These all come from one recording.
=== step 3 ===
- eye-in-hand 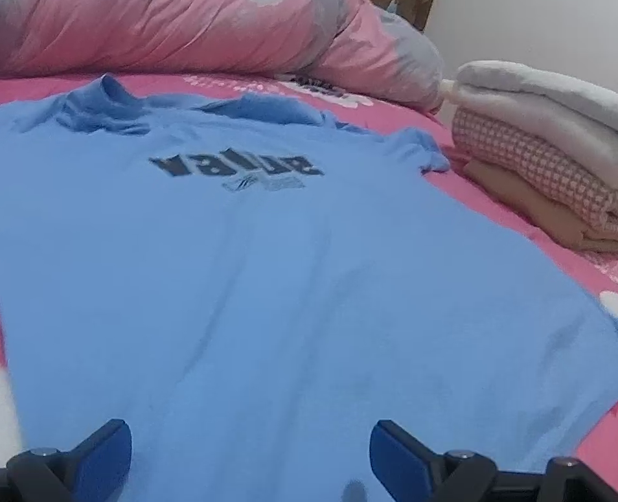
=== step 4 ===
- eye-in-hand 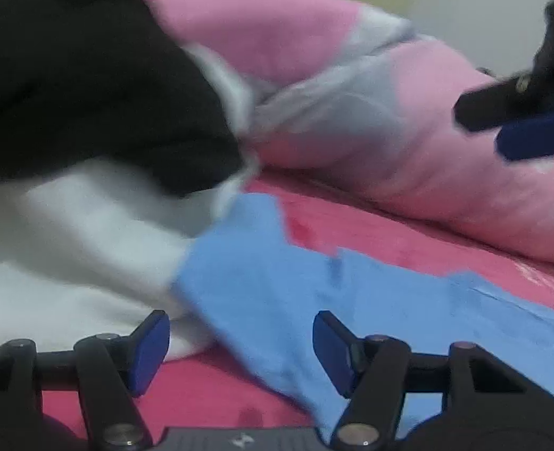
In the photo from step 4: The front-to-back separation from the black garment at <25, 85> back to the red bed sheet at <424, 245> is 0.303 m.
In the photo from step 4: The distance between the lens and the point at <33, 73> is 0.171 m.
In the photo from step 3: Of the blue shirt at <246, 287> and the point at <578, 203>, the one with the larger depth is the point at <578, 203>.
